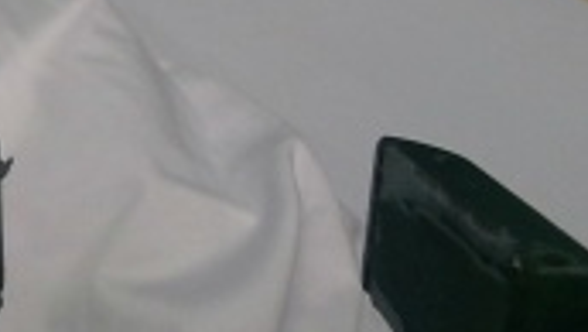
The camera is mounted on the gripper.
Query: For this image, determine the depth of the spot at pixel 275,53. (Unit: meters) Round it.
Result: I'd estimate 0.29 m.
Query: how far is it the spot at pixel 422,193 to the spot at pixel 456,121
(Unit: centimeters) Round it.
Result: Looks like 21 cm.
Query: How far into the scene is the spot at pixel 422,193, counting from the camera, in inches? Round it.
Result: Estimated at 4 in.
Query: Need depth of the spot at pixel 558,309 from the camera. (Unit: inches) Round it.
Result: Approximately 3 in.
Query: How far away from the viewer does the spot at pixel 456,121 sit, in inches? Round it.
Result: Somewhere near 12 in.
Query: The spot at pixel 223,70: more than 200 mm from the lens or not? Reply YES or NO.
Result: YES
